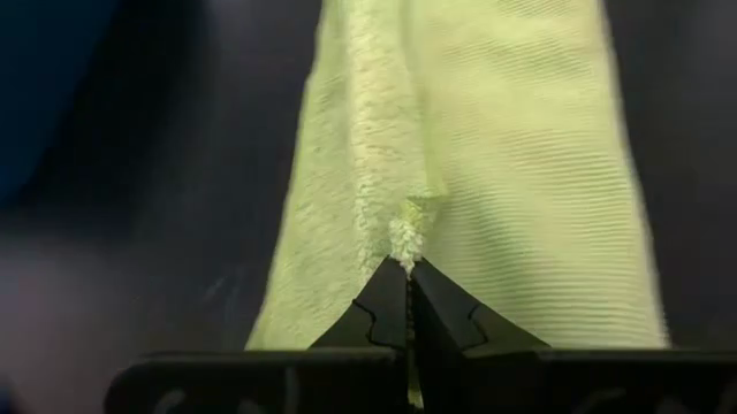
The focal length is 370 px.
Query: Looking at this photo, is point (x=633, y=211) or point (x=54, y=274) farther from where the picture was taken? Return JSON.
Result: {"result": "point (x=54, y=274)"}
Query: I'd like the distance from the camera to point (x=244, y=150). (in cm) Return JSON.
Result: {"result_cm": 18.5}
Query: Which one is farther, camera-wise: point (x=347, y=375) or point (x=502, y=125)? Return JSON.
Result: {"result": "point (x=502, y=125)"}
Query: Could you estimate how far point (x=546, y=136) is from the camera? (in cm) Return JSON.
Result: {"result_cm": 15.1}
Query: Between point (x=347, y=375) and point (x=502, y=125), what's the distance? (in cm) Return JSON.
Result: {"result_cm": 14.3}
